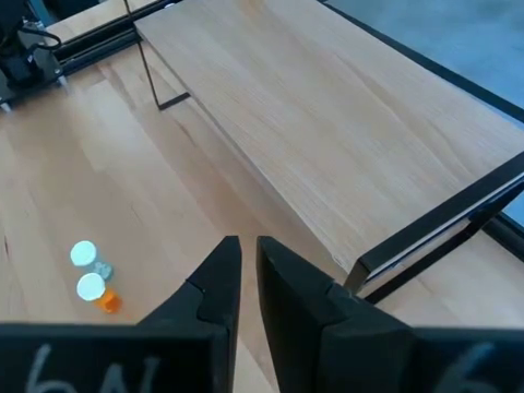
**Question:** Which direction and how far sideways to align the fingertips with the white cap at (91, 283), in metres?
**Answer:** left 0.133 m

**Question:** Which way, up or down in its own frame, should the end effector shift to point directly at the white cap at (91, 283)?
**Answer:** down

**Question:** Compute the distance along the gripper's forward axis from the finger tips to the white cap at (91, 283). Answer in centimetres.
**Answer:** 19.9 cm

